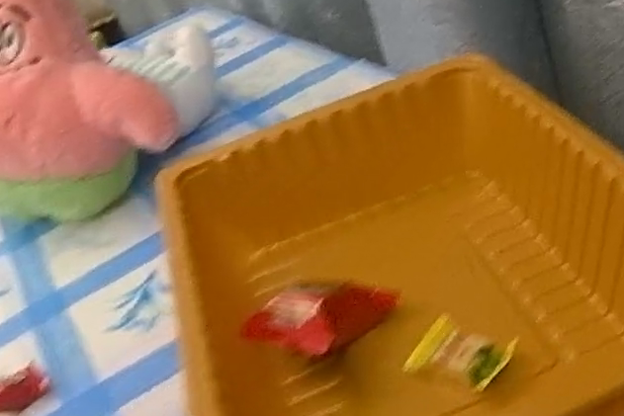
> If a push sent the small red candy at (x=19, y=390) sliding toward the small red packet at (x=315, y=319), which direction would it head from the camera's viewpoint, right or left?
Right.
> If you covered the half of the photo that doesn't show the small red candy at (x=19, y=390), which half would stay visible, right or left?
Left.
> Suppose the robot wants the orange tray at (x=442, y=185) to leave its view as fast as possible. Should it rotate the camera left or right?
Left.
